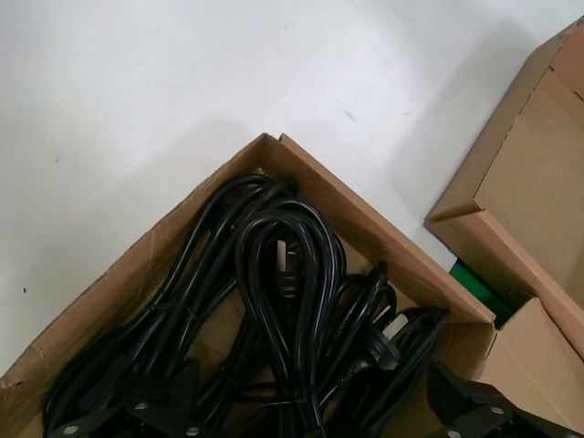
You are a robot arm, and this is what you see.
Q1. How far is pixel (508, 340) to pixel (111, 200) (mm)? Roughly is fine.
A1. 273mm

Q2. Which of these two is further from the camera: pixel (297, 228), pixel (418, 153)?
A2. pixel (418, 153)

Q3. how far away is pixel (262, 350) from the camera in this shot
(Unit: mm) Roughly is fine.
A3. 217mm

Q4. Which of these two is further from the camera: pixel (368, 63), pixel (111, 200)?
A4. pixel (368, 63)

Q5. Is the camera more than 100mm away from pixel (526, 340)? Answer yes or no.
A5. yes

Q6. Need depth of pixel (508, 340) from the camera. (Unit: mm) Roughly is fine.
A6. 229mm

